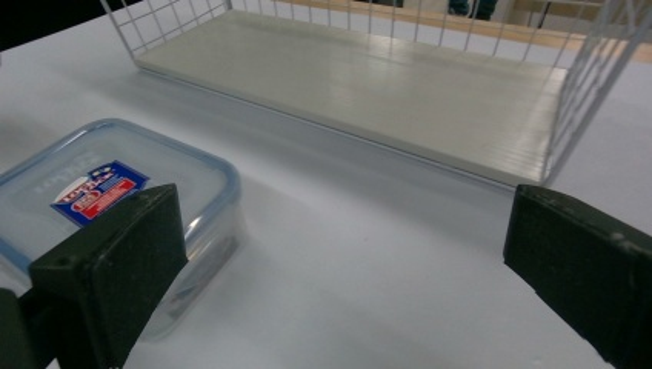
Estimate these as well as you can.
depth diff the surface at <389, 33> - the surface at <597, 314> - 0.310m
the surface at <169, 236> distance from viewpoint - 0.079m
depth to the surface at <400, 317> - 0.160m
